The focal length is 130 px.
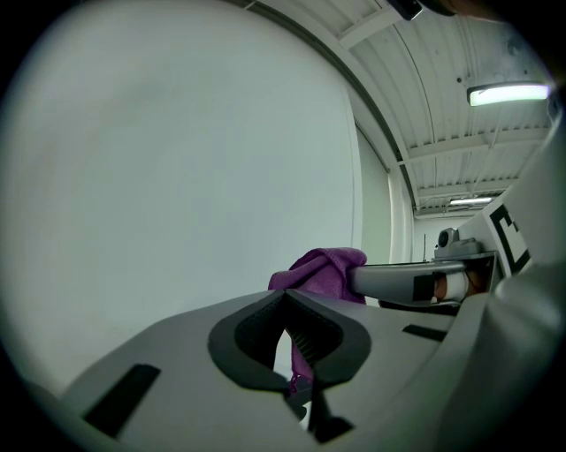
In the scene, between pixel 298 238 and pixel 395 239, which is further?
pixel 395 239

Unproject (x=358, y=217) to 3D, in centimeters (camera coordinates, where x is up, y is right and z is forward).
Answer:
(3.3, 34.0, 55.9)

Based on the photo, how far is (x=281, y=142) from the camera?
12.60 inches

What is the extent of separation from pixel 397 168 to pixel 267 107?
2.501 m

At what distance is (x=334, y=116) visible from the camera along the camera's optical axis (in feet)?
1.722

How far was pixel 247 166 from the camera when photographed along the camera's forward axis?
262 mm

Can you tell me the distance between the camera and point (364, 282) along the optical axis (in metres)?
0.104

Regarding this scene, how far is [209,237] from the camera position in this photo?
0.214 m

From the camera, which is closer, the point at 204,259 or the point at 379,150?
the point at 204,259

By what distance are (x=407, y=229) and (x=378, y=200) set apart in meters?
1.496

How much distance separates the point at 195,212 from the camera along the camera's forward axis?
7.93 inches

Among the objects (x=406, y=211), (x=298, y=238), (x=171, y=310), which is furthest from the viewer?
(x=406, y=211)

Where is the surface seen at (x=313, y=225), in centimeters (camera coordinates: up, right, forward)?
(-0.2, 8.5, 37.2)

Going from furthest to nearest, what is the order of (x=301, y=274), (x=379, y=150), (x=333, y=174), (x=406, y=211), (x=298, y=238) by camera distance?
(x=406, y=211), (x=379, y=150), (x=333, y=174), (x=298, y=238), (x=301, y=274)

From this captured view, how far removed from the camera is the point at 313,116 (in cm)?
41.8

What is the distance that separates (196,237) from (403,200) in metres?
3.279

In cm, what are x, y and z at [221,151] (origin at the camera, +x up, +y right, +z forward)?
(14.5, -12.2, 22.9)

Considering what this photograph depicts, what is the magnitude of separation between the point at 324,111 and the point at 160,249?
2.380 ft

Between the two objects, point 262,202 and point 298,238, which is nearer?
point 262,202

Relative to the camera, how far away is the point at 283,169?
1.045 feet

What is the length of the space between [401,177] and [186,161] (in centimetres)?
290.0

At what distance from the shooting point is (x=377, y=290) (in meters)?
0.094

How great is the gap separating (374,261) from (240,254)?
1.371 metres
